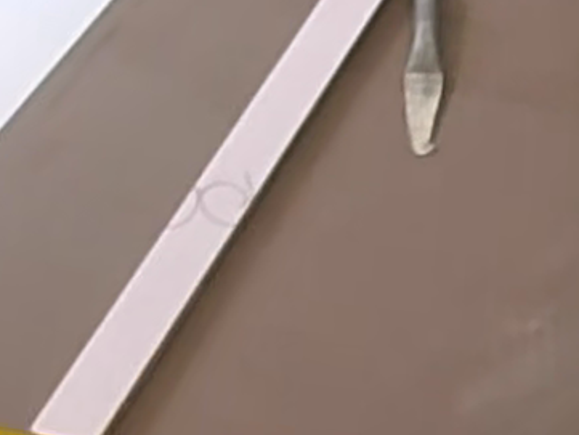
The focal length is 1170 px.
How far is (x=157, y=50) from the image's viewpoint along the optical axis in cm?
112.2

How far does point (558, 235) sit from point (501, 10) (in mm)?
253

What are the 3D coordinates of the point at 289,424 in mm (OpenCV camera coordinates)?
(0, 166, 958)

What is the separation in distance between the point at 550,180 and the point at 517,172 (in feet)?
0.10

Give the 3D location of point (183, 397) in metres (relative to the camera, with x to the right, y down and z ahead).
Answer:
(-0.086, 0.144, 0.955)

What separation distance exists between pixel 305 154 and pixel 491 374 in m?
0.26

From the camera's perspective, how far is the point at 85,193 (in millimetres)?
1095

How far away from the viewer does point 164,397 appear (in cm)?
95.4

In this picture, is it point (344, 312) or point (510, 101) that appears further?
point (510, 101)

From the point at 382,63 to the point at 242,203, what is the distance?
0.20 meters

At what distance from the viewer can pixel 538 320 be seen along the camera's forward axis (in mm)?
996

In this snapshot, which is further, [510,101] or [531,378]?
[510,101]

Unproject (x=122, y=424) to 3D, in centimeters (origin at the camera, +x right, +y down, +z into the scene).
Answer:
(-13.3, 16.4, 94.3)

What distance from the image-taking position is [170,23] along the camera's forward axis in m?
1.13

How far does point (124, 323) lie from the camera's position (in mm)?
973

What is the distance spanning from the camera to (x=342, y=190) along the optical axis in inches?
41.44

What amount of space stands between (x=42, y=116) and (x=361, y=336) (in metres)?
0.36

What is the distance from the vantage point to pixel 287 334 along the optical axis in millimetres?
984

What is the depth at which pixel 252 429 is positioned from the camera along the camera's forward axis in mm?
954

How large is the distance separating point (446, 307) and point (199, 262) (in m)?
0.21
